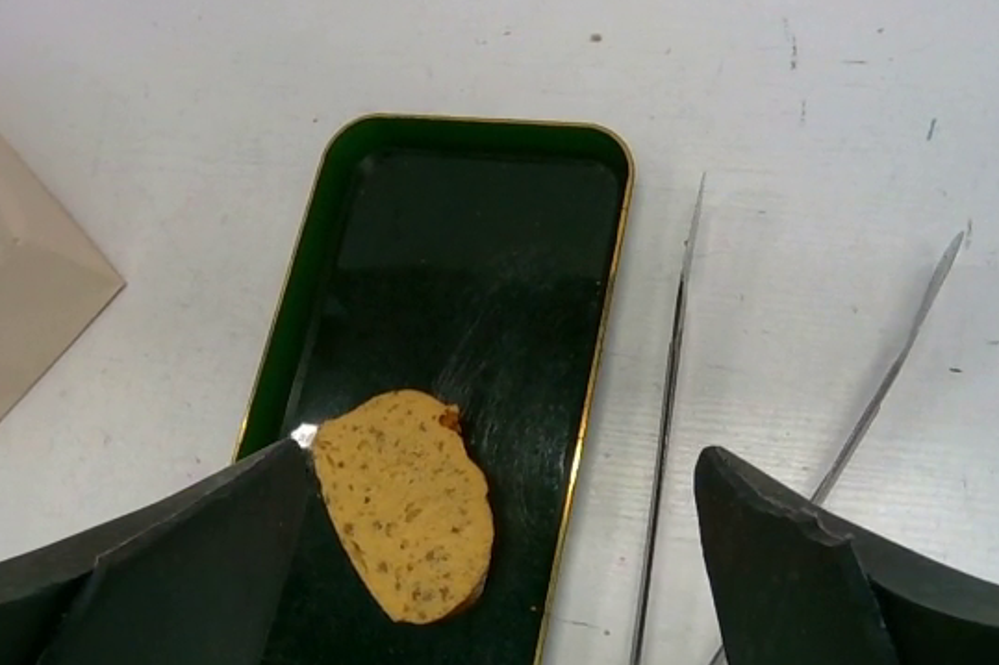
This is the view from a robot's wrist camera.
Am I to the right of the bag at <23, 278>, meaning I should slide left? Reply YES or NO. YES
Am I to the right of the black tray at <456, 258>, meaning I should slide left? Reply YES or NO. YES
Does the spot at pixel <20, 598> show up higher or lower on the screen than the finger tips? In the photo, the spot at pixel <20, 598> appears lower than the finger tips.
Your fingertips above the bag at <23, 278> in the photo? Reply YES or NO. NO.
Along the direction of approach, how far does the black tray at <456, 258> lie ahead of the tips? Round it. Something like 23 centimetres.
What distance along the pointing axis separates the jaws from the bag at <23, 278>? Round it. About 21 centimetres.
